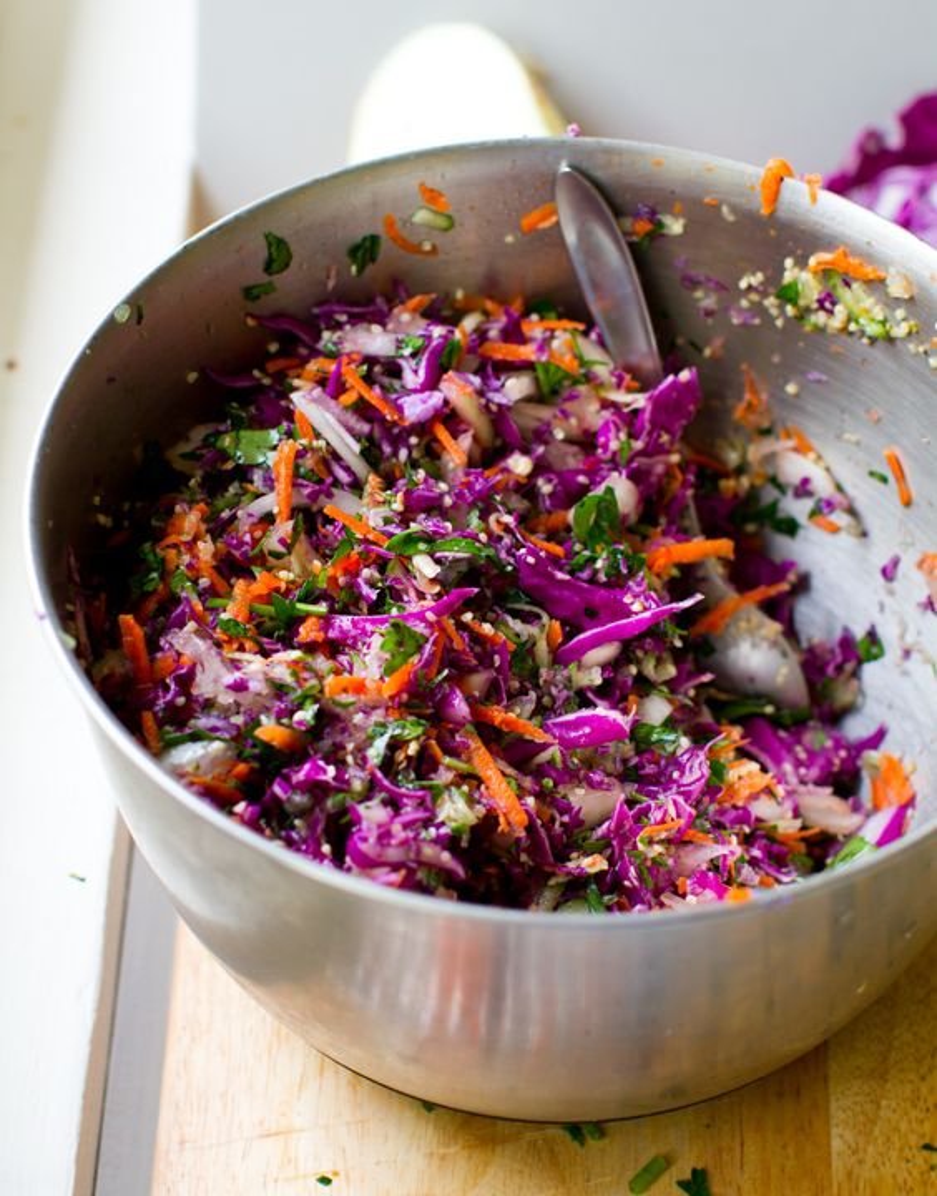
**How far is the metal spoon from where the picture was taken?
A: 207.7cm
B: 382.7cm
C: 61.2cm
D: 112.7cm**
C

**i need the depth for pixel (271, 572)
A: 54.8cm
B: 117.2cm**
A

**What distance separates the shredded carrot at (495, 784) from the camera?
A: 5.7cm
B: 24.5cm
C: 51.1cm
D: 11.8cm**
C

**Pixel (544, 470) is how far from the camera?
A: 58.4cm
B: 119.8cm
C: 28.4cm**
A

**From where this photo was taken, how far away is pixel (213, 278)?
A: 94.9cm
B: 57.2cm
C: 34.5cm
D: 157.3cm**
B

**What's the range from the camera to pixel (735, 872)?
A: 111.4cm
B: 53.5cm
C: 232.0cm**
B

